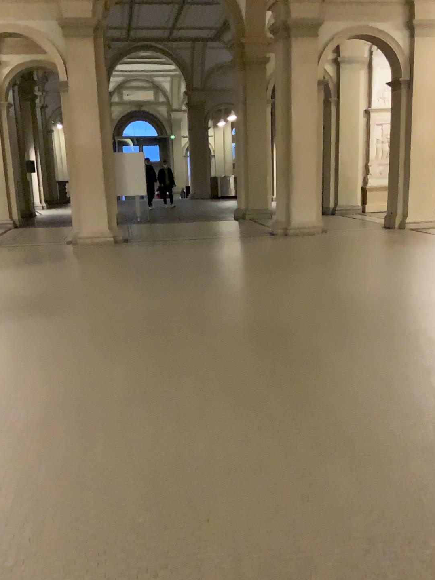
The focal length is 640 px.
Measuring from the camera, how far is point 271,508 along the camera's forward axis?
2.81 m

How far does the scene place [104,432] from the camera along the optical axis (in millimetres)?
3710

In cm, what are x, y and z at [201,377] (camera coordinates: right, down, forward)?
(-12, 64, 467)

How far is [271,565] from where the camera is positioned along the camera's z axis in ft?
7.85

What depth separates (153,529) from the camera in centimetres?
268

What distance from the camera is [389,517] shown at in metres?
2.70

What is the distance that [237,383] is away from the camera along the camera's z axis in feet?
14.8

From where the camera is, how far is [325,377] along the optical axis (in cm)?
455

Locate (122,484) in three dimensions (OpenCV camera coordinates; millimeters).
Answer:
(-456, 933, 3070)

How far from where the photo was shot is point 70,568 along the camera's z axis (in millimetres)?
2421

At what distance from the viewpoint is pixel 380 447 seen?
338 cm

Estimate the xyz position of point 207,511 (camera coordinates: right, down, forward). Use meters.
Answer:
(-0.04, 0.98, 2.80)
